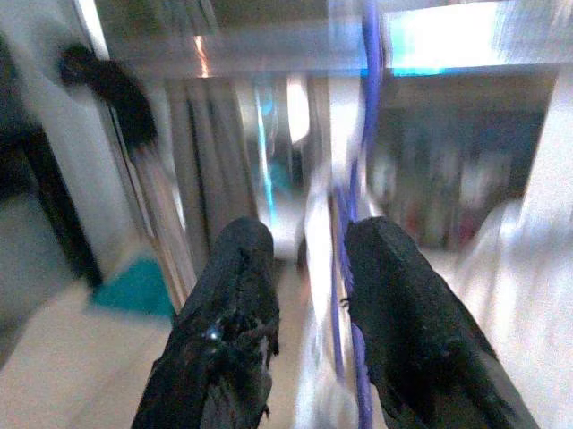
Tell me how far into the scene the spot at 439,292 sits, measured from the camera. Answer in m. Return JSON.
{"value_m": 0.064}
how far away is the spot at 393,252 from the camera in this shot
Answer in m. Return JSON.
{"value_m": 0.078}
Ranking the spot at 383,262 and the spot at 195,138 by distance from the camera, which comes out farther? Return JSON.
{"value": "spot at 195,138"}
